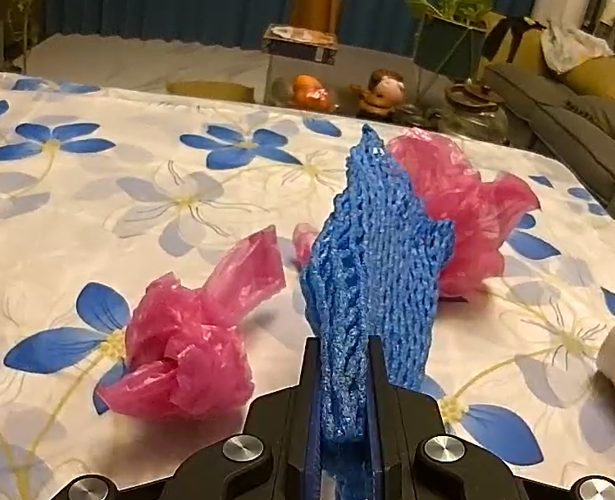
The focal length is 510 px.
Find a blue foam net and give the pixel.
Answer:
(379,275)

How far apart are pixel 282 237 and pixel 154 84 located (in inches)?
86.05

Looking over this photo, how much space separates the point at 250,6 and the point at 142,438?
121.28 inches

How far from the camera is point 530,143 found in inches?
75.71

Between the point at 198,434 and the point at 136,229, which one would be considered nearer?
the point at 198,434

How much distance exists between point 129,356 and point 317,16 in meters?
3.093

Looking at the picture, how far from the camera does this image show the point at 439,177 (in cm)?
28.8

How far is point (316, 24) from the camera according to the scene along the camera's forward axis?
2919 millimetres

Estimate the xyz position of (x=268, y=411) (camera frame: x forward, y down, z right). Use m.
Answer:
(0.090, 0.030, -0.008)

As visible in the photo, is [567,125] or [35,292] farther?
[567,125]

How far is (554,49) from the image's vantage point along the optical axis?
2.250 m

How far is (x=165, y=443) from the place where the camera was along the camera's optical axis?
0.195 meters

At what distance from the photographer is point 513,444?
0.220 meters

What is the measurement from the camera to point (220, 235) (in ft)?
1.049

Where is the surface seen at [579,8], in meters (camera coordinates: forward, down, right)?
(2.575, -1.540, 1.717)

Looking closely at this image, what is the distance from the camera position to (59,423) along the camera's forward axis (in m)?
0.190

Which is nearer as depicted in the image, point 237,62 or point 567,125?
point 567,125

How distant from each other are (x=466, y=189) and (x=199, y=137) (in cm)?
24.8
